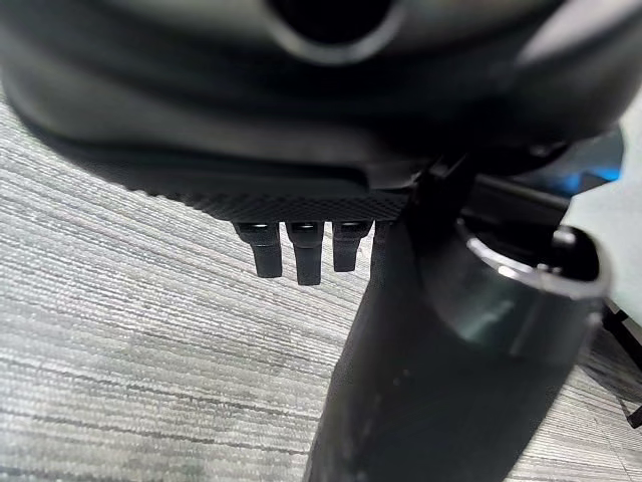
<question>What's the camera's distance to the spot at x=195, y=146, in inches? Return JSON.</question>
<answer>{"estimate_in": 2.2}</answer>
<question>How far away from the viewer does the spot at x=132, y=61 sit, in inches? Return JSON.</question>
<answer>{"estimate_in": 1.7}</answer>
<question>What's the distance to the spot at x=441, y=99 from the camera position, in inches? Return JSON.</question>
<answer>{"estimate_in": 1.9}</answer>
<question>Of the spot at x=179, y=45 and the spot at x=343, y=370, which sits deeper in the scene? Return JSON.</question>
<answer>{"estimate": "spot at x=343, y=370"}</answer>
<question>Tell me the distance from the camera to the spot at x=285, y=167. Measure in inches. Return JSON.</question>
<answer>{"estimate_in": 2.4}</answer>
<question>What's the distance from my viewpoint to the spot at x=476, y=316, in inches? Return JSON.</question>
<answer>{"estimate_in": 2.0}</answer>
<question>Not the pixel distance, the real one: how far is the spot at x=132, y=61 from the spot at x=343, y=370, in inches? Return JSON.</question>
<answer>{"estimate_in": 2.9}</answer>
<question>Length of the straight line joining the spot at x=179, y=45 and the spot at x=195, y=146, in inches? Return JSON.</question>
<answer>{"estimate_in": 0.7}</answer>
